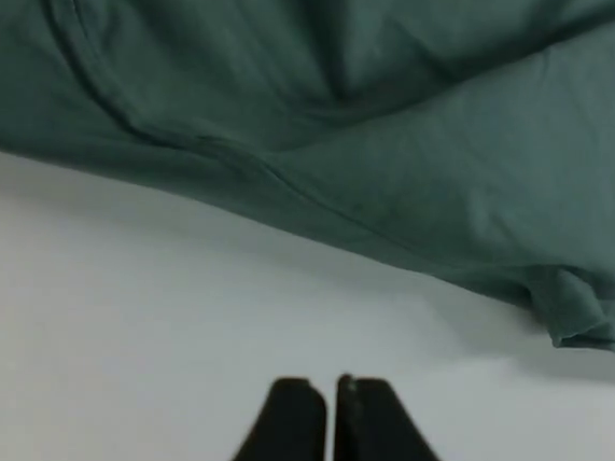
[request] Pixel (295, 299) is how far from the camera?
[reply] 12.8 inches
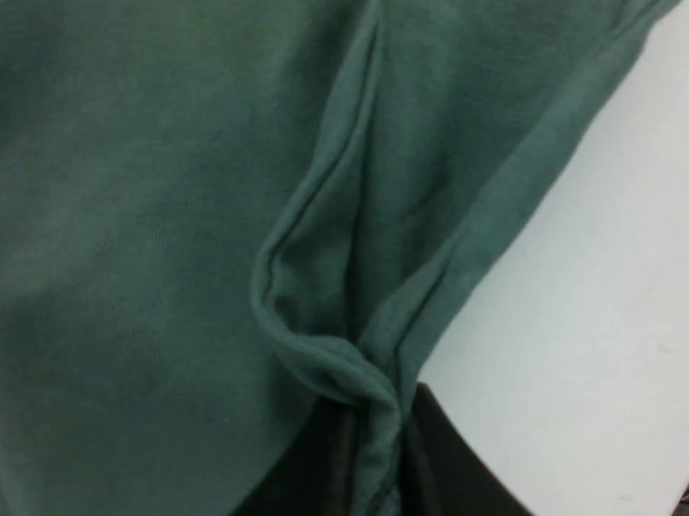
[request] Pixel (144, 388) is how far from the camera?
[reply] 5.9 inches
